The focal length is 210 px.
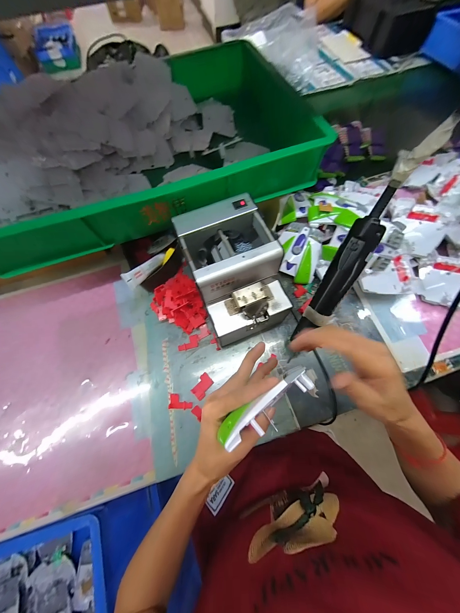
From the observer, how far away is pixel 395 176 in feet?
0.694

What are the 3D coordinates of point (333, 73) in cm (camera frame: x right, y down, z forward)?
(34.2, -77.1, 68.5)

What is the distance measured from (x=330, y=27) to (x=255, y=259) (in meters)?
1.210

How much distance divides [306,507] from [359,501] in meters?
0.060

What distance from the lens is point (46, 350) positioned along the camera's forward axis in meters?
0.380

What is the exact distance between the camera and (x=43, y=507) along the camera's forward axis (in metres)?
0.301

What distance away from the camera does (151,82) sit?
399mm

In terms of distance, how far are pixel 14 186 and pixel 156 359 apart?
33.0cm

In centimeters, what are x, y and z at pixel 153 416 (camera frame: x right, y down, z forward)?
(-12.5, 18.0, 33.8)

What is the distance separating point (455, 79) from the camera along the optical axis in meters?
0.649

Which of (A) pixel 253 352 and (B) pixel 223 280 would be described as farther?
(B) pixel 223 280

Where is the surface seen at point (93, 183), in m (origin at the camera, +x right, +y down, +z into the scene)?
(-0.232, -0.209, 0.351)

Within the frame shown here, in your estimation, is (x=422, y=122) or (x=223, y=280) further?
(x=422, y=122)

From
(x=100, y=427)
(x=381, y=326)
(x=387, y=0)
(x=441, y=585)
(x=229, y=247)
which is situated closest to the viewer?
(x=441, y=585)

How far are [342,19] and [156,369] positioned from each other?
1.401 metres

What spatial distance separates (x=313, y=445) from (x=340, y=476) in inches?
3.46

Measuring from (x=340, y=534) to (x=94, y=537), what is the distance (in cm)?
37.9

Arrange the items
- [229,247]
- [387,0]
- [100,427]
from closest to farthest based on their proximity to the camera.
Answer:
1. [229,247]
2. [100,427]
3. [387,0]

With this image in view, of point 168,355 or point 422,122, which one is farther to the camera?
point 422,122

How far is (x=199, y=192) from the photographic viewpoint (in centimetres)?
31.0

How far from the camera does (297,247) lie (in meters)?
0.394

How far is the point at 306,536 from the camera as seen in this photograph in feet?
0.684

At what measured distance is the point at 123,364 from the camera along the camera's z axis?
37.3 cm
